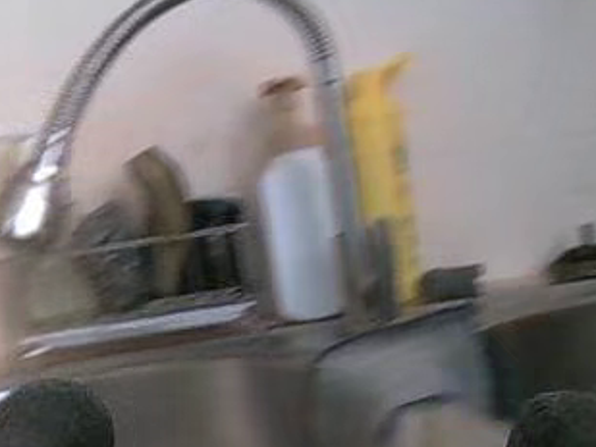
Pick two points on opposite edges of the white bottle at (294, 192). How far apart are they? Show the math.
Physical size: about 18.5 cm
Opposite edges: (279, 82), (313, 318)
Size in pixels = sqrt((313 - 279)^2 + (318 - 82)^2) = 238 px
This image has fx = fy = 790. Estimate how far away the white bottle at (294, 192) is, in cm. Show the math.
Depth = focal length * physical size / size in pixels = 790 * 18.5 / 238 = 61.4 cm
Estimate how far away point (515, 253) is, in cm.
66.7
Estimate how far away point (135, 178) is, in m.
0.597
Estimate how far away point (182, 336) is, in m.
0.613
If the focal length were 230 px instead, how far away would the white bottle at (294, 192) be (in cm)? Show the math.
Depth = focal length * physical size / size in pixels = 230 * 18.5 / 238 = 17.9 cm
